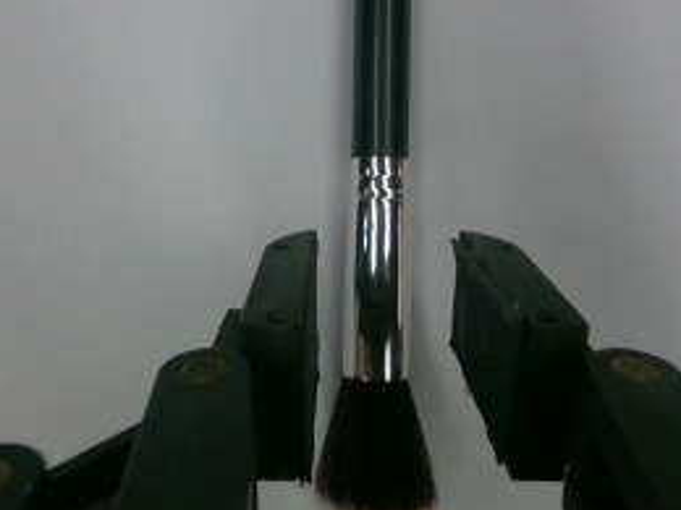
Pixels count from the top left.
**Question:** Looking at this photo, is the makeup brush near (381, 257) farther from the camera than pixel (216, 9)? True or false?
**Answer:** False.

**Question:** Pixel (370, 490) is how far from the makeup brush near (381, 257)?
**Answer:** 0.040 metres.

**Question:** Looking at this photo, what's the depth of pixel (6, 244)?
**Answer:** 0.117 metres.

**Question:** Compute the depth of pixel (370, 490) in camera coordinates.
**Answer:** 0.097 metres.

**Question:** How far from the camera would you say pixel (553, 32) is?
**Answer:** 0.120 metres.

